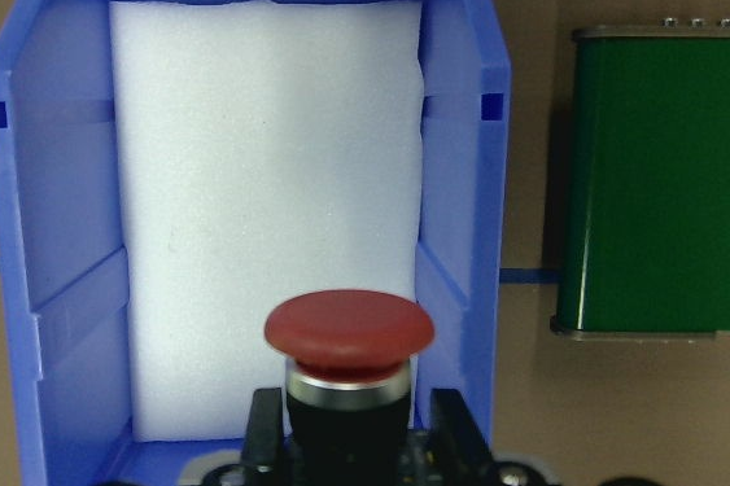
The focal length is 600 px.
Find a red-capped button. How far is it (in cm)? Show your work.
Location: (357, 333)
Endpoints: (264, 330), (432, 336)
Size in the image = sqrt((432 - 264)^2 + (336 - 330)^2) = 168 px
Real size: about 4.1 cm
Depth = focal length * real size / size in the image = 600 * 4.1 / 168 = 14.6 cm
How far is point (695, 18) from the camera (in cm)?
35.7
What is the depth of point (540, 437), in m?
0.406
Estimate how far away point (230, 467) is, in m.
0.114
